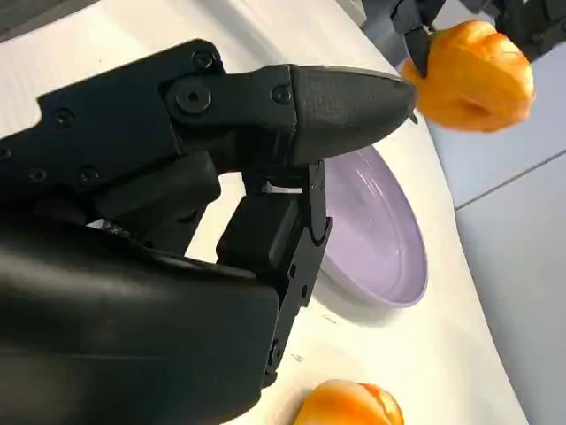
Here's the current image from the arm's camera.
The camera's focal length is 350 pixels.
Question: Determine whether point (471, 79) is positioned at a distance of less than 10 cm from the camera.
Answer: No.

